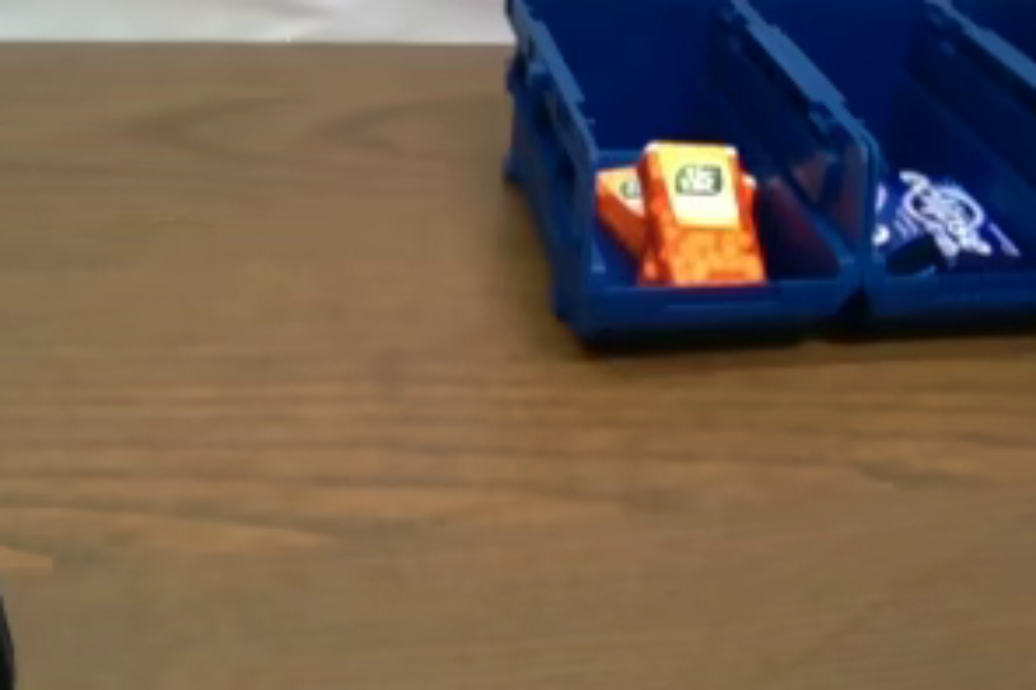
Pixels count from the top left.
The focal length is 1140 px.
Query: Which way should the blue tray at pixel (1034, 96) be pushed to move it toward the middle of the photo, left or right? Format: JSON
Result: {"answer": "left"}
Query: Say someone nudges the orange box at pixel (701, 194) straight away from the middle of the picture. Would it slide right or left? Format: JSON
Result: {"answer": "right"}
